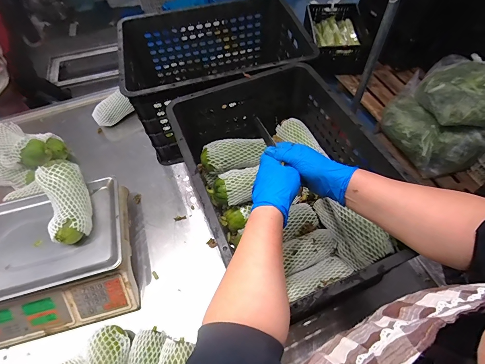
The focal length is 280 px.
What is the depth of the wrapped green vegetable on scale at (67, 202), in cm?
64.2
